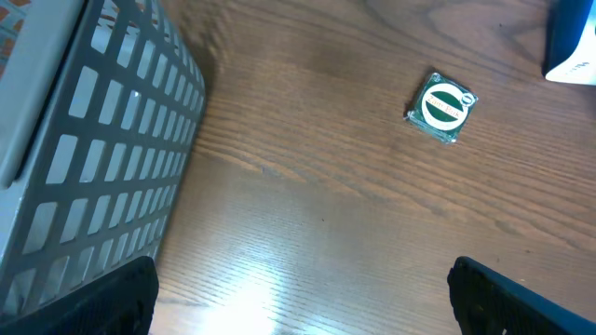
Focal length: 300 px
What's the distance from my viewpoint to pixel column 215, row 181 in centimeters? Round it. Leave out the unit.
38
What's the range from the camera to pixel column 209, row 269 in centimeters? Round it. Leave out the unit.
38
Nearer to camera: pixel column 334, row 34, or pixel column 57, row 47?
pixel column 57, row 47
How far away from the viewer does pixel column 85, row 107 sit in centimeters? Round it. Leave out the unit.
16
